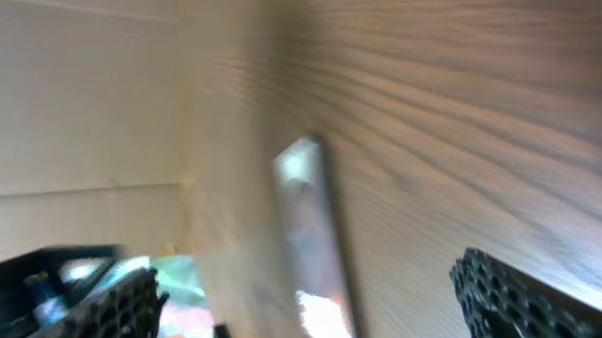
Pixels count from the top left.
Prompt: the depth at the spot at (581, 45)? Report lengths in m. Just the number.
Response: 0.109

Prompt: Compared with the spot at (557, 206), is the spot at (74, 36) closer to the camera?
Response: no

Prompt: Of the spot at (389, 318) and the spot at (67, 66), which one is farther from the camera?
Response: spot at (67, 66)

